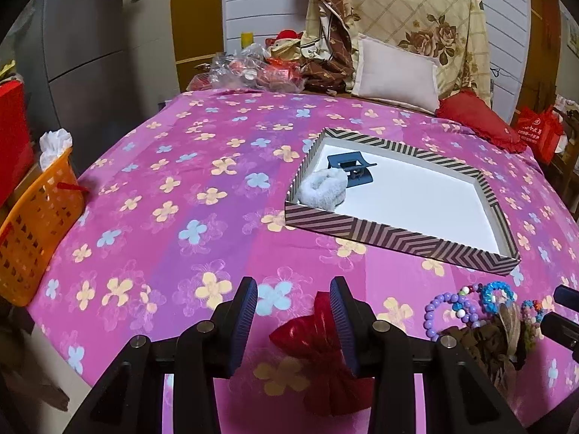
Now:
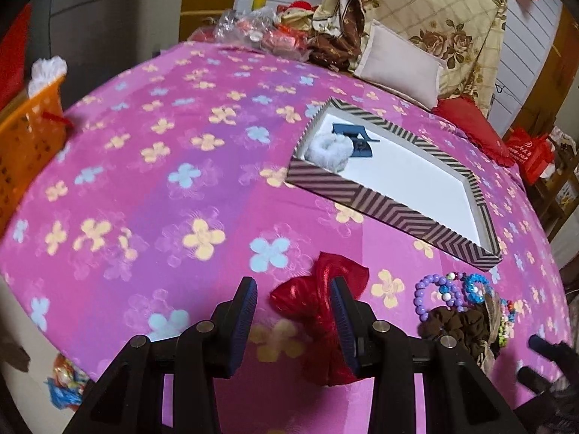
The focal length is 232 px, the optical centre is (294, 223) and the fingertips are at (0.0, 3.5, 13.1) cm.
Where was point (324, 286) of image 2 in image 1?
[321, 323]
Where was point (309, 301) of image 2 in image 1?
[309, 340]
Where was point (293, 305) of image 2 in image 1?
[295, 345]
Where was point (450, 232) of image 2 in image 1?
[458, 246]
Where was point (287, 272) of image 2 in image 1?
[290, 313]
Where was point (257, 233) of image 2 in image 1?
[261, 279]
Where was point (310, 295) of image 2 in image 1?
[308, 334]
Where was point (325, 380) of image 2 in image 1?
[328, 410]
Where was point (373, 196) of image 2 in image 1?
[370, 226]
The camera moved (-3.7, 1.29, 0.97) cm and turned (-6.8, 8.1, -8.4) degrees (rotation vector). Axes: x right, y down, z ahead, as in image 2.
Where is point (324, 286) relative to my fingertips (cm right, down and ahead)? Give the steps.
Match in image 1: (321, 323)
Lens distortion: small
With the camera's turn undone = (321, 323) rotated by (6.8, -8.1, 8.4) degrees = (275, 292)
Parallax in x = 275 − 324 = -49 px
Pixels from centre = 275 − 294 = -19 px
Depth = (focal length × move right − pixels from centre × move ahead) ÷ parallax = (232 × (-3.7) − (-19) × 0.97) ÷ (-49) = (-858.4 − (-18.43)) ÷ (-49) = -839.97 ÷ (-49) = 17.1 cm
Right of the camera ≈ 2.3 cm
Down from the camera ≈ 4.8 cm
From the fingertips = (right, down, depth) − fingertips = (2.3, 4.8, 17.1) − (0.0, 3.5, 13.1) = (2.3, 1.3, 4.0) cm
Is that point where the fingertips would close? no
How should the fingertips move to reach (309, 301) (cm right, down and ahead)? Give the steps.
Match in image 1: (309, 340)
Lens distortion: small
With the camera's turn undone = (309, 340) rotated by (6.8, -8.1, 8.4) degrees = (262, 306)
Parallax in x = 262 − 309 = -47 px
Pixels from centre = 262 − 294 = -32 px
Depth = (focal length × move right − pixels from centre × move ahead) ÷ parallax = (232 × (-3.7) − (-32) × 0.97) ÷ (-47) = (-858.4 − (-31.04)) ÷ (-47) = -827.36 ÷ (-47) = 17.6 cm
Right of the camera ≈ 1.2 cm
Down from the camera ≈ 6.2 cm
From the fingertips = (right, down, depth) − fingertips = (1.2, 6.2, 17.6) − (0.0, 3.5, 13.1) = (1.2, 2.7, 4.5) cm
Is that point where the fingertips would close? no
